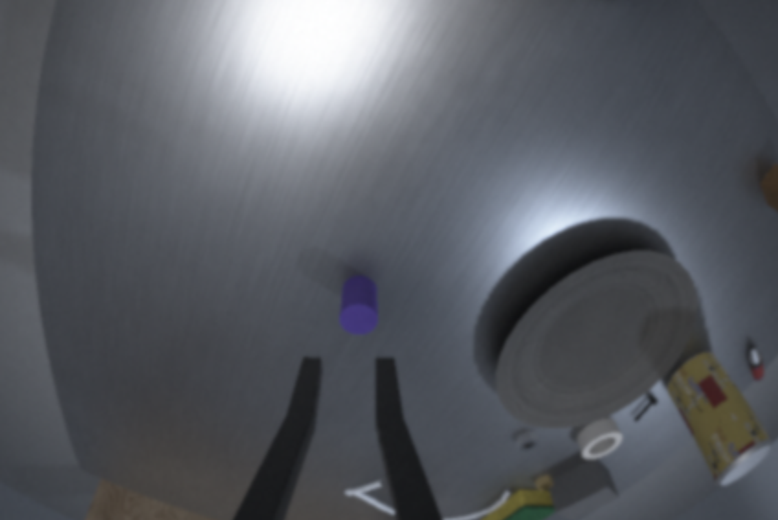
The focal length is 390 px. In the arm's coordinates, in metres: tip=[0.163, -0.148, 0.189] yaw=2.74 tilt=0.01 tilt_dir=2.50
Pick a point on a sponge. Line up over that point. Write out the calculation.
Sponge: at (518, 513)
Going straight down, the gripper lands at: (355, 246)
Offset right in the picture ≈ 0.189 m
Offset up in the picture ≈ -0.339 m
Picture right, in the arm's axes = (cos(yaw), sin(yaw)) = (cos(2.74), sin(2.74)) = (-0.920, 0.391)
Picture up, in the arm's axes = (-sin(yaw), cos(yaw)) = (-0.391, -0.920)
Move = offset right · picture right + offset up · picture up = 0.189 · (-0.920, 0.391) + (-0.339) · (-0.391, -0.920) = (-0.041, 0.386) m
New position = tip + move = (0.163, -0.148) + (-0.041, 0.386) = (0.122, 0.238) m
Distance to move = √((-0.041)² + 0.386²) = 0.388 m
Lined up already (within 0.02 m)? 0.388 ≥ 0.02, so no
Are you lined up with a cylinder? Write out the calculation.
Cylinder: at (358, 305)
Going straight down, the gripper lands at: (355, 246)
Offset right in the picture ≈ 0.002 m
Offset up in the picture ≈ -0.021 m
Picture right, in the arm's axes = (cos(yaw), sin(yaw)) = (cos(2.74), sin(2.74)) = (-0.920, 0.391)
Picture up, in the arm's axes = (-sin(yaw), cos(yaw)) = (-0.391, -0.920)
Move = offset right · picture right + offset up · picture up = 0.002 · (-0.920, 0.391) + (-0.021) · (-0.391, -0.920) = (0.006, 0.020) m
New position = tip + move = (0.163, -0.148) + (0.006, 0.020) = (0.169, -0.128) m
Distance to move = √(0.006² + 0.020²) = 0.021 m
Lined up (within 0.02 m)? 0.021 ≥ 0.02, so no
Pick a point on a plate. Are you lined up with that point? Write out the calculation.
Plate: at (597, 340)
Going straight down, the gripper lands at: (355, 246)
Offset right in the picture ≈ 0.188 m
Offset up in the picture ≈ -0.077 m
Picture right, in the arm's axes = (cos(yaw), sin(yaw)) = (cos(2.74), sin(2.74)) = (-0.920, 0.391)
Picture up, in the arm's axes = (-sin(yaw), cos(yaw)) = (-0.391, -0.920)
Move = offset right · picture right + offset up · picture up = 0.188 · (-0.920, 0.391) + (-0.077) · (-0.391, -0.920) = (-0.143, 0.144) m
New position = tip + move = (0.163, -0.148) + (-0.143, 0.144) = (0.020, -0.004) m
Distance to move = √((-0.143)² + 0.144²) = 0.203 m
Lined up (within 0.02 m)? 0.203 ≥ 0.02, so no
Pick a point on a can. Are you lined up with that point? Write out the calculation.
Can: at (718, 418)
Going straight down, the gripper lands at: (355, 246)
Offset right in the picture ≈ 0.316 m
Offset up in the picture ≈ -0.114 m
Picture right, in the arm's axes = (cos(yaw), sin(yaw)) = (cos(2.74), sin(2.74)) = (-0.920, 0.391)
Picture up, in the arm's axes = (-sin(yaw), cos(yaw)) = (-0.391, -0.920)
Move = offset right · picture right + offset up · picture up = 0.316 · (-0.920, 0.391) + (-0.114) · (-0.391, -0.920) = (-0.246, 0.228) m
New position = tip + move = (0.163, -0.148) + (-0.246, 0.228) = (-0.083, 0.080) m
Distance to move = √((-0.246)² + 0.228²) = 0.335 m
Lined up (within 0.02 m)? 0.335 ≥ 0.02, so no
